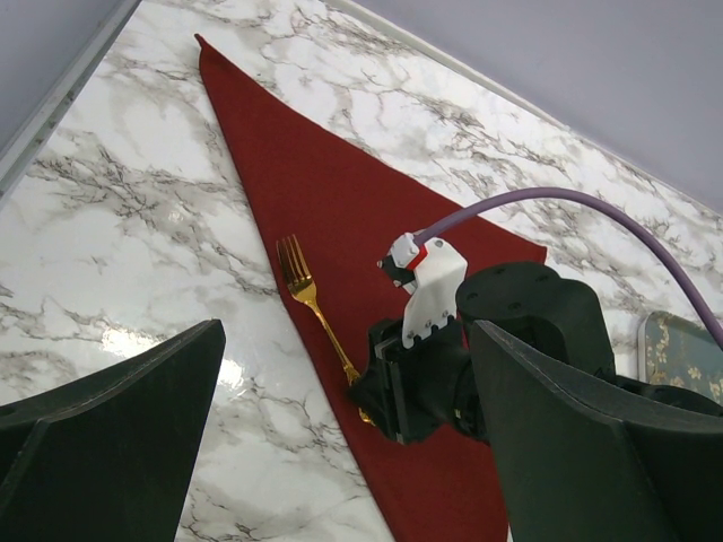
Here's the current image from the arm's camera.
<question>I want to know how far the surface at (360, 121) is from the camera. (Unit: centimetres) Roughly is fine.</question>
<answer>54 centimetres</answer>
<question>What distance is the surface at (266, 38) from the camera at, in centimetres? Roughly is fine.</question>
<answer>52 centimetres</answer>
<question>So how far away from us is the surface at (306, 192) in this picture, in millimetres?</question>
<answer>478 millimetres</answer>
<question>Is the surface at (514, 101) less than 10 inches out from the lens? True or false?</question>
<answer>false</answer>
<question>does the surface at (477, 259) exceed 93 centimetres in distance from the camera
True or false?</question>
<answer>false</answer>
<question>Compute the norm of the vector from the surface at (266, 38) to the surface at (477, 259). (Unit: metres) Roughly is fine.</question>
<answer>0.36 metres</answer>
